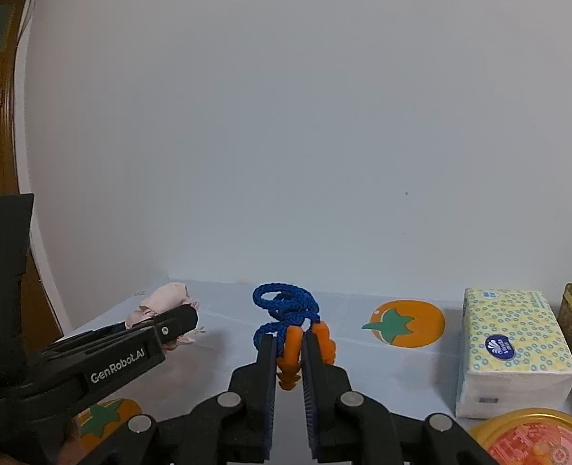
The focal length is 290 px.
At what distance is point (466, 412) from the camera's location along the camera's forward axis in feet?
0.567

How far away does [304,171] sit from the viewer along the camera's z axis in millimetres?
405

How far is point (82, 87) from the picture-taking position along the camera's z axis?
0.540 metres

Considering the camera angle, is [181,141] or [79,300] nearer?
[181,141]

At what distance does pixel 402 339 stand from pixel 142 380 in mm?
318

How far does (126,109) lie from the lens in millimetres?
504

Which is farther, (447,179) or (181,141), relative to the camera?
(181,141)

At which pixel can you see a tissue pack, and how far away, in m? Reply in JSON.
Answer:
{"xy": [513, 349], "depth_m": 0.173}

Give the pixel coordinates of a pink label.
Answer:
(551, 462)

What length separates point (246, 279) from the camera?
515 mm

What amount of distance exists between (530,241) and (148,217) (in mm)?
682

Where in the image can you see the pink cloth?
[164,299]

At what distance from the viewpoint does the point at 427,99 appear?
30.0 centimetres

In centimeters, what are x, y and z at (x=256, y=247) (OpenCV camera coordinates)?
(-4.9, 2.5, 48.3)

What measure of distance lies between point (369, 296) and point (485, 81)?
0.346 meters

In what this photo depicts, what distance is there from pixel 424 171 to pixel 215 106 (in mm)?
323

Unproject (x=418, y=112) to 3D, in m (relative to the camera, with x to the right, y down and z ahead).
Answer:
(0.161, -0.152, 0.311)

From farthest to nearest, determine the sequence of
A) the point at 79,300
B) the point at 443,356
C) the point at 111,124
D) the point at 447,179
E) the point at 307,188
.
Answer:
the point at 79,300, the point at 111,124, the point at 307,188, the point at 447,179, the point at 443,356

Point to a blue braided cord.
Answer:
(284, 303)

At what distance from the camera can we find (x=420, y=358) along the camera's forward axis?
0.266 metres

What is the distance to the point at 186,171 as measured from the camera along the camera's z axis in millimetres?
492
